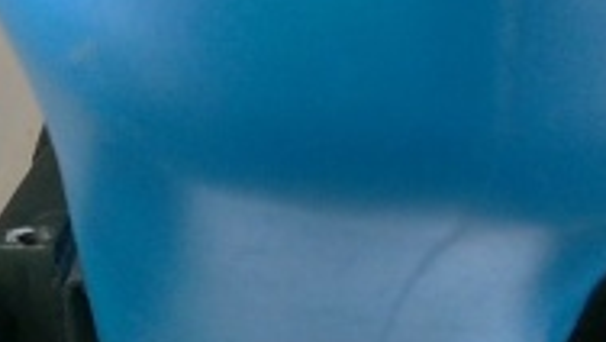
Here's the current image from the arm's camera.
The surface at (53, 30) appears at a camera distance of 43 mm.
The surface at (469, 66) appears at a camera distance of 42 mm.
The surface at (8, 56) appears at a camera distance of 1202 mm.
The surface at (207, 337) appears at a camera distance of 62 mm.
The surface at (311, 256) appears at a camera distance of 51 mm.
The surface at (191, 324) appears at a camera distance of 61 mm.
